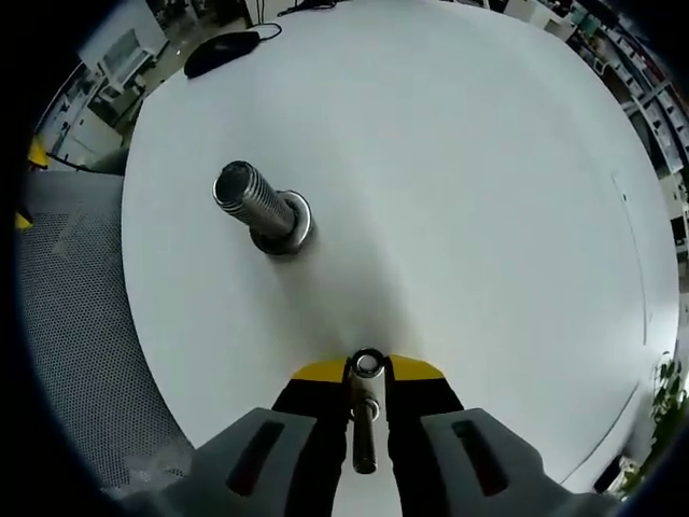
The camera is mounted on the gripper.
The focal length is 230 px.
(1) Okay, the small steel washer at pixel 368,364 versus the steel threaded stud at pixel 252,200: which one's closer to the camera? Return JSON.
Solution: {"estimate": "steel threaded stud"}
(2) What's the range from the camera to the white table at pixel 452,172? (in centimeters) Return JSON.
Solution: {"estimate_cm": 13.6}
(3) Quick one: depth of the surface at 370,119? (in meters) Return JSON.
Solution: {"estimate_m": 0.143}
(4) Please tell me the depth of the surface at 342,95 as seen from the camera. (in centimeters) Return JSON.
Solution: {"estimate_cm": 14.8}
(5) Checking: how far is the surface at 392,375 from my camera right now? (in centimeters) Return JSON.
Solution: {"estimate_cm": 8.5}
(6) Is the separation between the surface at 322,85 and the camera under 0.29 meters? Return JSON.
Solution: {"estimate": true}
